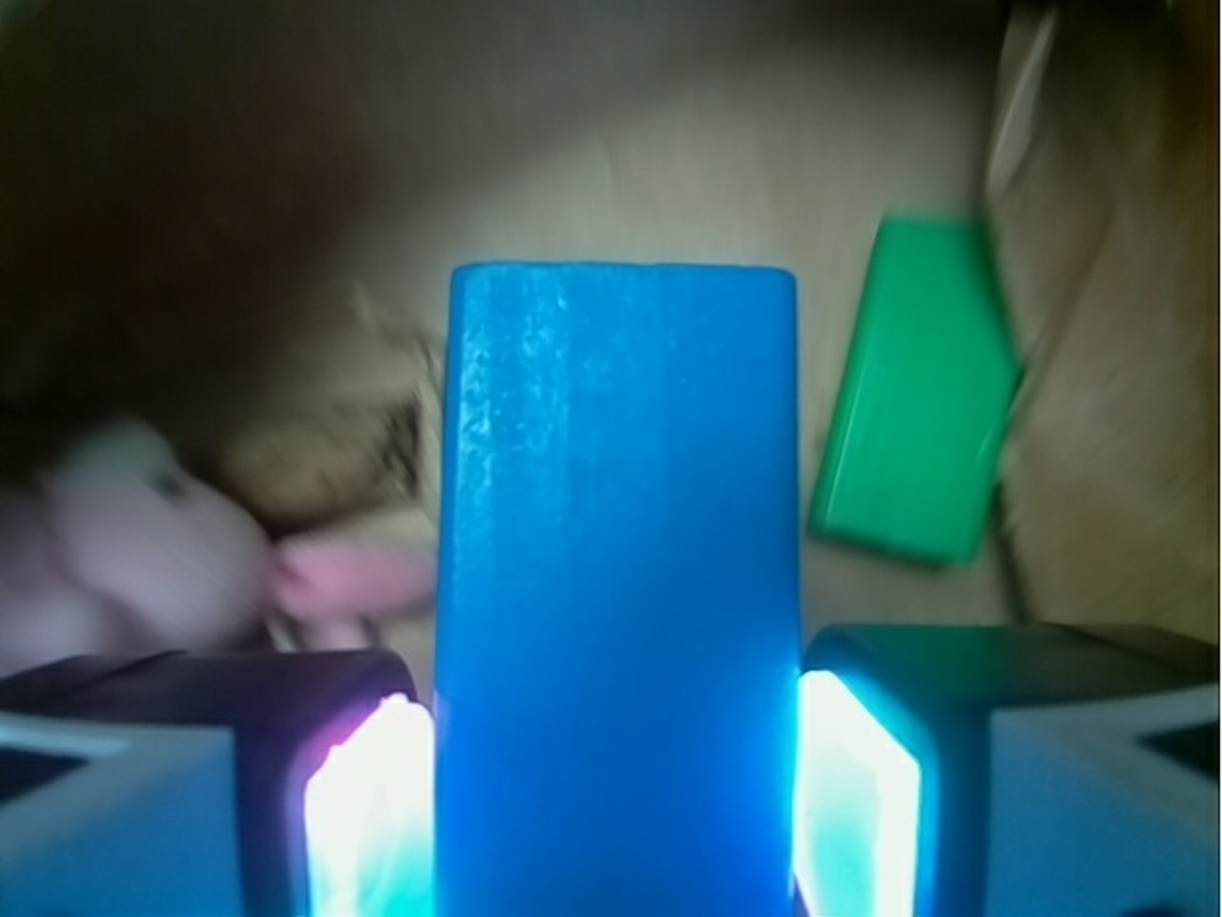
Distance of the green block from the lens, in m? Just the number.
0.111
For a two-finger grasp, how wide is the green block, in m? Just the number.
0.028
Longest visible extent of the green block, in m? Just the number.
0.063
